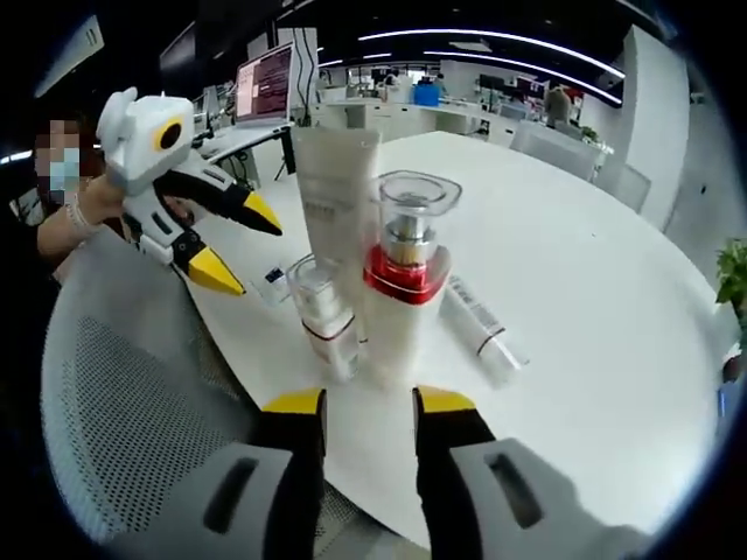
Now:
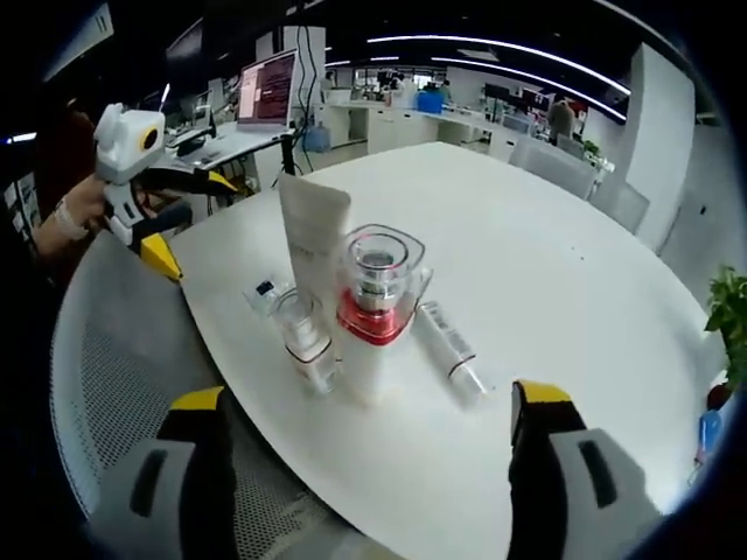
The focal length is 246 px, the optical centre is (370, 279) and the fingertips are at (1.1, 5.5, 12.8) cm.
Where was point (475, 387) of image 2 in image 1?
[506, 363]
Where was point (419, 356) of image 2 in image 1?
[445, 334]
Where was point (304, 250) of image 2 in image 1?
[322, 208]
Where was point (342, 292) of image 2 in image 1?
[370, 247]
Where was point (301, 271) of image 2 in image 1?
[319, 234]
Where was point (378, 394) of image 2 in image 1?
[410, 370]
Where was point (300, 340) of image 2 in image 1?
[321, 310]
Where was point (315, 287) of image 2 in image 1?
[336, 251]
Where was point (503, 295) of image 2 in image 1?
[522, 271]
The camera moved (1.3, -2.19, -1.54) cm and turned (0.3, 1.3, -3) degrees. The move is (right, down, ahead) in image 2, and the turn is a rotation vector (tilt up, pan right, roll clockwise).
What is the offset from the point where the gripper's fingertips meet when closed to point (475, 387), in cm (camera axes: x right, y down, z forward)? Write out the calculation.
Match in image 1: (506, 363)
Lens distortion: too large to triangulate
Depth ≈ 20.0 cm
Right of the camera ≈ 9.8 cm
Down from the camera ≈ 10.2 cm
Offset = (right, down, depth) − fingertips = (9.8, 10.2, 20.0) − (1.1, 5.5, 12.8) = (8.7, 4.7, 7.2) cm
Would closing now pinch that exact spot? no
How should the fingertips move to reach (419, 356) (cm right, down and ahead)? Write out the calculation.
Match in image 1: (445, 334)
Lens distortion: small
With the camera's turn undone = (445, 334) rotated by (-0.3, -1.3, 3) degrees = (436, 339)
Shift in x = 436 − 419 = 17 px
Pixels from centre = 436 − 370 = 66 px
Depth = (focal length × move right − pixels from centre × move ahead) / shift = (246 × 1.3 − 66 × (-1.54)) / 17 = (319.8 − (-101.64)) / 17 = 421.44 / 17 = 24.8 cm
Right of the camera ≈ 5.1 cm
Down from the camera ≈ 8.1 cm
Offset = (right, down, depth) − fingertips = (5.1, 8.1, 24.8) − (1.1, 5.5, 12.8) = (4.0, 2.6, 12.0) cm
Would closing now pinch that exact spot? no
